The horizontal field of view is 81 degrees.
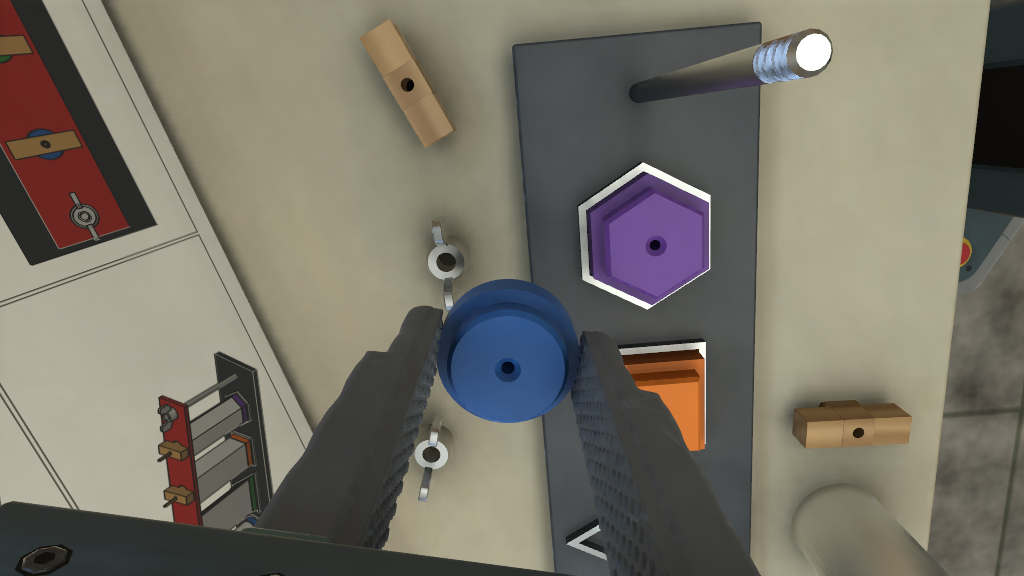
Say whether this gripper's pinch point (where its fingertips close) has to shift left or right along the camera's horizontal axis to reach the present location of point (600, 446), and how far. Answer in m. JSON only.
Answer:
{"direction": "right", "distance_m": 0.024}

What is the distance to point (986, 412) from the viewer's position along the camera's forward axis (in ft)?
3.934

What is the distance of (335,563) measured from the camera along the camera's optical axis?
0.070 metres

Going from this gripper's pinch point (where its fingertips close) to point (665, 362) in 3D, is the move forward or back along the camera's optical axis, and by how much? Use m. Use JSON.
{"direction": "forward", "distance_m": 0.054}

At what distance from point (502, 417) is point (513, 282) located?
0.147 ft

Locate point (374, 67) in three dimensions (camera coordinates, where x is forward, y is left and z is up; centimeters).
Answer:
(25.4, 5.8, 9.3)

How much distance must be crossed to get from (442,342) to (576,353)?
45 mm

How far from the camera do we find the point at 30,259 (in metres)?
0.210

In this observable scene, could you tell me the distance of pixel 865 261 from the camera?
0.276 meters

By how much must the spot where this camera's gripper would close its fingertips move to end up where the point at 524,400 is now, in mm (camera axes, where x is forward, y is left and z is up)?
(-13, -5, -14)

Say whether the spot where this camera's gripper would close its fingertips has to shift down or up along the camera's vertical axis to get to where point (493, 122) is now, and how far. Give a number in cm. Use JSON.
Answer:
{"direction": "up", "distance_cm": 9.4}

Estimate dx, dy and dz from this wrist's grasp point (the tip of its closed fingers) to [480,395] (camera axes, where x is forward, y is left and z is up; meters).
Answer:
(-0.014, 0.009, -0.013)

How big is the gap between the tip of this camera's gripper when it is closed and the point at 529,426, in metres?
0.103

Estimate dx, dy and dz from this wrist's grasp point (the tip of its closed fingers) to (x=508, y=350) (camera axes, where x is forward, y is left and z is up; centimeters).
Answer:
(-1.8, 0.0, 0.2)

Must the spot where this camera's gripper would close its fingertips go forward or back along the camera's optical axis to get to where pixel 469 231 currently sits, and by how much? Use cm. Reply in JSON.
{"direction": "forward", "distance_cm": 6.5}

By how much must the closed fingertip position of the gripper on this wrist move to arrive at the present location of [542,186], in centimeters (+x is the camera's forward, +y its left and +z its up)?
(4.8, -1.4, 6.5)

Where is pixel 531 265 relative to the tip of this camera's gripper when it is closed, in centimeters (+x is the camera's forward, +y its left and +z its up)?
(5.7, -1.0, 3.2)

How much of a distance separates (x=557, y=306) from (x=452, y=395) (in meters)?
0.047

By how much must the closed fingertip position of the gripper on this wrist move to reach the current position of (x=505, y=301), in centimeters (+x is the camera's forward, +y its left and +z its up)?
(-1.2, 0.1, 1.8)

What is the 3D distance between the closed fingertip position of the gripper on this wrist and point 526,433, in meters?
0.106
